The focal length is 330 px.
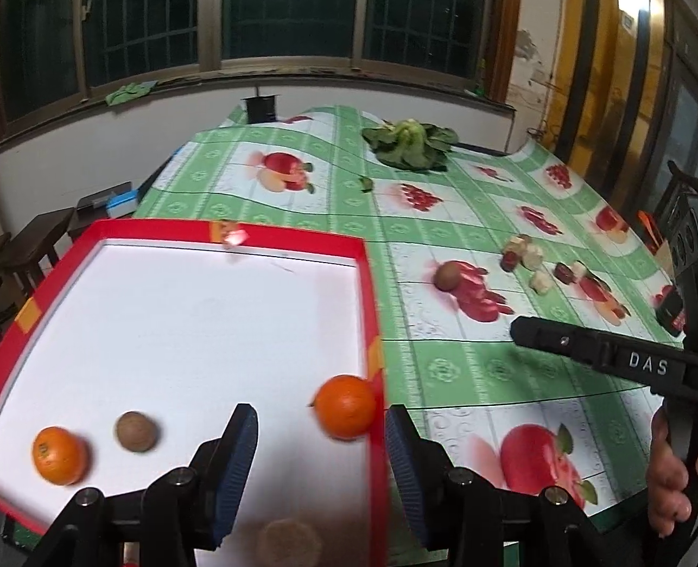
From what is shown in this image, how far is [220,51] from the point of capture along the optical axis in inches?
43.68

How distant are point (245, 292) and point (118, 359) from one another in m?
0.107

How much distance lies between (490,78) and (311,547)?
169.1 centimetres

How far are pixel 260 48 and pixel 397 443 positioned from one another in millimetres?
1568

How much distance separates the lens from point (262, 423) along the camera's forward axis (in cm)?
16.6

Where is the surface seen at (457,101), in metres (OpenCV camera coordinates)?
(0.493, -0.824, 1.290)

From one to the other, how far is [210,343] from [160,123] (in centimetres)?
135.6

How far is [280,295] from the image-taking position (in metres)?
0.248

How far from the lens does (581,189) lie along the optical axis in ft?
1.808

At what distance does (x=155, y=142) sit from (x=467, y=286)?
140.6 centimetres

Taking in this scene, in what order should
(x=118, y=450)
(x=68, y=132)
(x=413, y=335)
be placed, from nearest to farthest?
(x=118, y=450) → (x=413, y=335) → (x=68, y=132)

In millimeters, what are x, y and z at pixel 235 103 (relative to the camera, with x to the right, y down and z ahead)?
(-433, -744, 1160)

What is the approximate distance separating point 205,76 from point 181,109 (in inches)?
6.72

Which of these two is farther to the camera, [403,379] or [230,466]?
[403,379]

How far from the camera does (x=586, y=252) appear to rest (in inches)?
16.13

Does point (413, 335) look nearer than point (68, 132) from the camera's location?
Yes

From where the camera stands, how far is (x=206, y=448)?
8.1cm

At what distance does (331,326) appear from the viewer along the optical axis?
0.231m

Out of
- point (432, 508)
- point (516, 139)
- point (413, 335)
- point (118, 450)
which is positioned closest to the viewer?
point (432, 508)

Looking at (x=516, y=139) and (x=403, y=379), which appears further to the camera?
(x=516, y=139)

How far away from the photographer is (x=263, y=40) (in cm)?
114.4

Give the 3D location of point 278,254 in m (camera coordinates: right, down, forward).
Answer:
(-0.060, -0.025, 0.285)

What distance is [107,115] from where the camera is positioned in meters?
1.026
